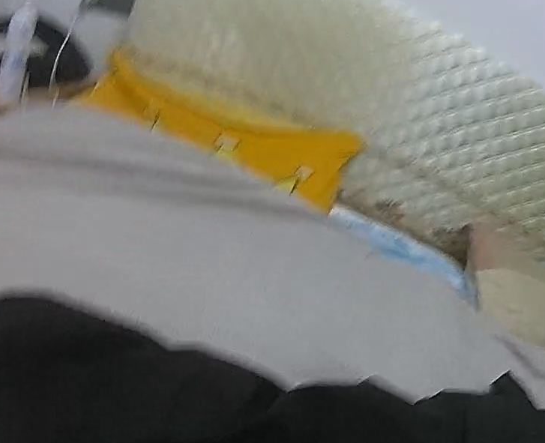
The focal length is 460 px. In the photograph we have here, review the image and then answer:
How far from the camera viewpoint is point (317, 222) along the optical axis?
32.00 inches

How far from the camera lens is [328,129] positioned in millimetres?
1087

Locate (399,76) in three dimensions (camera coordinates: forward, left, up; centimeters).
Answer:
(103.2, -29.3, 35.8)

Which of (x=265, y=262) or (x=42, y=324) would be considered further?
(x=265, y=262)

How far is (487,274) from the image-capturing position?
95.8cm

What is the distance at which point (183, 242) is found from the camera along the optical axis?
0.64 meters

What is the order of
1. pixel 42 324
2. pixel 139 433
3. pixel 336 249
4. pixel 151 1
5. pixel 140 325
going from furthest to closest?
pixel 151 1, pixel 336 249, pixel 140 325, pixel 42 324, pixel 139 433

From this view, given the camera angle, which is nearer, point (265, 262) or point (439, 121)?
point (265, 262)

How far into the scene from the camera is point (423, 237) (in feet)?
3.80

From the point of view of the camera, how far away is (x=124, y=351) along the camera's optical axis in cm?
36.4

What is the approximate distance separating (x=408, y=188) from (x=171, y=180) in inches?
24.64

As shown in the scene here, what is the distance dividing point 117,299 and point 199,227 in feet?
0.69

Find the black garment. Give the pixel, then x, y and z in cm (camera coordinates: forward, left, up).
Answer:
(159, 404), at (32.4, 8.8, -13.7)

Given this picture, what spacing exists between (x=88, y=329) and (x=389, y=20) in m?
0.95

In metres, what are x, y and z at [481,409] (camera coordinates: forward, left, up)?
(0.460, -0.246, -0.207)

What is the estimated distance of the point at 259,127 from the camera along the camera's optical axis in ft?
3.31

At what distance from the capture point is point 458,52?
99.5cm

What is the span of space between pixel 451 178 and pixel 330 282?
0.60 meters
